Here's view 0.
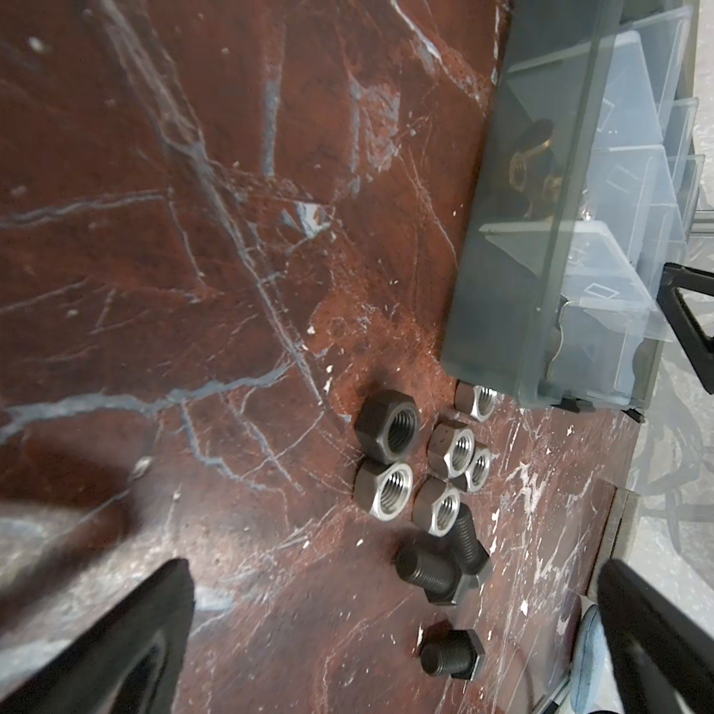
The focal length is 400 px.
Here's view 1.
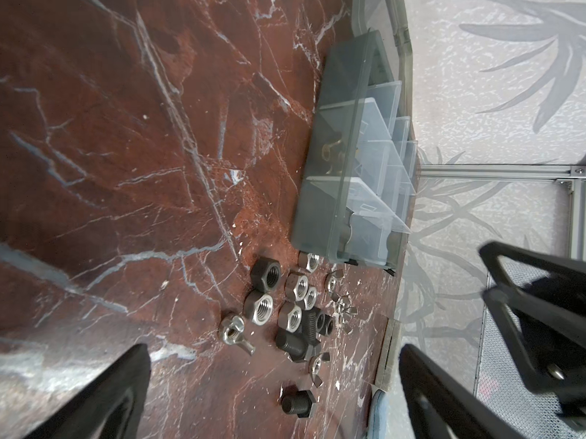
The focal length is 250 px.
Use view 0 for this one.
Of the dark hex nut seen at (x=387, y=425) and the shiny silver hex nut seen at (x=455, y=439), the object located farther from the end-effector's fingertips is the shiny silver hex nut.
